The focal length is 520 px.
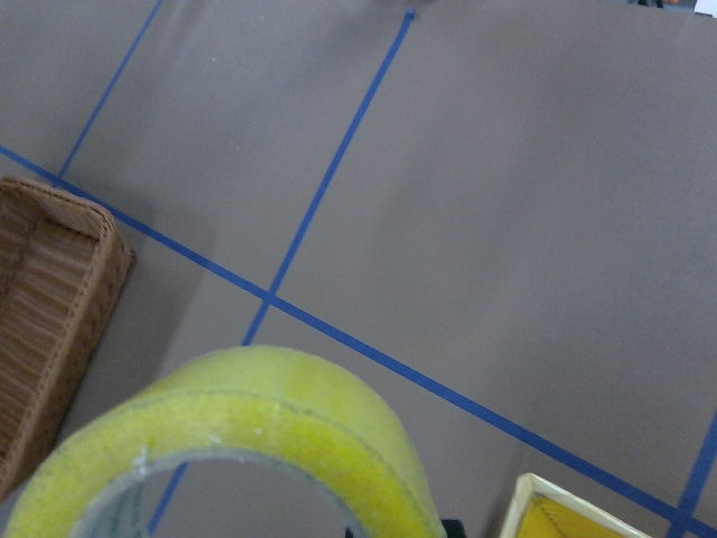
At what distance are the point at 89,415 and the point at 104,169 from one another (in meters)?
0.320

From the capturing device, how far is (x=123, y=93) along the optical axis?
725mm

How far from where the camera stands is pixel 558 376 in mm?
422

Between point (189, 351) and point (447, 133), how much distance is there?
0.356 meters

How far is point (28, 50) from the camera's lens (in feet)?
2.770

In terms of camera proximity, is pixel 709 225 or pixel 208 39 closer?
pixel 709 225

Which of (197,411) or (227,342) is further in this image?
(227,342)

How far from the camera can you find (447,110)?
52.9 centimetres

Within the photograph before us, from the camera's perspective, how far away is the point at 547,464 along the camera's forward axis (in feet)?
1.332

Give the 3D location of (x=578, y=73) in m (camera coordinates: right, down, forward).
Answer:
(0.208, -0.184, 0.489)

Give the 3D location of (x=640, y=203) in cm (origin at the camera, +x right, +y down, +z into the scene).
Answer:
(23.8, -5.4, 43.7)

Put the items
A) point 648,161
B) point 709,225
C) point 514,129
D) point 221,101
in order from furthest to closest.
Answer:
point 221,101, point 514,129, point 648,161, point 709,225

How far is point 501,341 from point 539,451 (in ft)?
0.302

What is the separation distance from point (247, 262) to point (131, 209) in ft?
0.655

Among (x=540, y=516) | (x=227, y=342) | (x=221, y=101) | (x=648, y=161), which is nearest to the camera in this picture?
(x=540, y=516)

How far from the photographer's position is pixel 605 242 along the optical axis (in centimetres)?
43.8

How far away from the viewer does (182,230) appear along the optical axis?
613 millimetres

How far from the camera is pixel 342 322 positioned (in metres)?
0.505

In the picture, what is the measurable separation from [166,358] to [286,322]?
151 millimetres

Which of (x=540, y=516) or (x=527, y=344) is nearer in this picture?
(x=540, y=516)

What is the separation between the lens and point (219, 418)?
10.2 cm

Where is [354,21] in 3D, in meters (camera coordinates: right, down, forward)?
(-0.005, -0.288, 0.607)

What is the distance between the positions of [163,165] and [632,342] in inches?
22.03
